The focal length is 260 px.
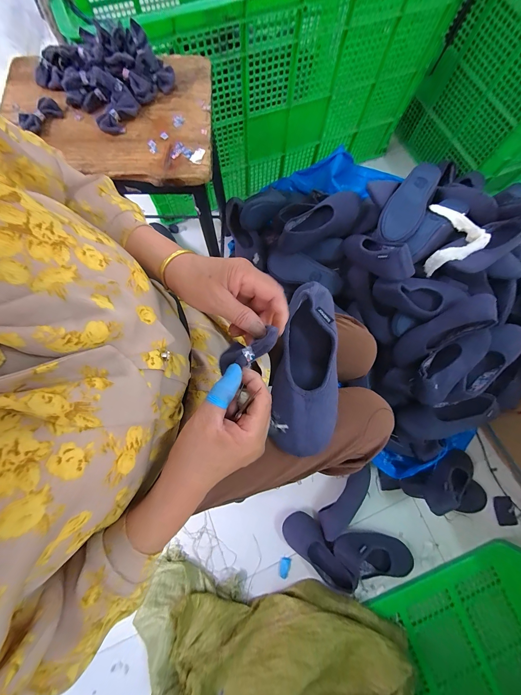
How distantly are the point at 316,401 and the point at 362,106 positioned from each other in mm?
1093

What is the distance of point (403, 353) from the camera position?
0.721m

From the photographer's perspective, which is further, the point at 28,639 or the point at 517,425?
the point at 517,425

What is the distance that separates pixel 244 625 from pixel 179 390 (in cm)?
82.7

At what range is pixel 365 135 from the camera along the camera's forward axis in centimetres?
100.1

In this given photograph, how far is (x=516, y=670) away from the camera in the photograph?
714 mm

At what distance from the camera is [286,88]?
73.2 cm

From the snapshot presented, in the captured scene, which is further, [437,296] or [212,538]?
[212,538]

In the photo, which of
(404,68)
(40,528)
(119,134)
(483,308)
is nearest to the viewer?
(40,528)

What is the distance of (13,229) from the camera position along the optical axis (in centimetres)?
16.0

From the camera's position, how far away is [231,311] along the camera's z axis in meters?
0.256

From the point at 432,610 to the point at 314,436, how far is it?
34.20 inches

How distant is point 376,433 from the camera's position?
15.47 inches

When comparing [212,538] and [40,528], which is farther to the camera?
[212,538]

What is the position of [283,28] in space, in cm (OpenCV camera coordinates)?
(5.4, -75.6, 60.6)

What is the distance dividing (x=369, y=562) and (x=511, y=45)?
1570 millimetres

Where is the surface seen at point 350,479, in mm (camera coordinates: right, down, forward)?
(281, 414, 800)

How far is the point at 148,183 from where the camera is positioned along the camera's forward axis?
1.505ft

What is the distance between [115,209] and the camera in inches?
11.12

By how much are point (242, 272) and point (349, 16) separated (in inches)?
34.75

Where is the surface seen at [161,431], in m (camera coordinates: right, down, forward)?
(-0.096, 0.082, 0.249)

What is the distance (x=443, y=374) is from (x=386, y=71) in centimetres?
95.1

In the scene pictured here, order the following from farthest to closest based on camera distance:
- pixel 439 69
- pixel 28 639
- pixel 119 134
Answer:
pixel 439 69, pixel 119 134, pixel 28 639
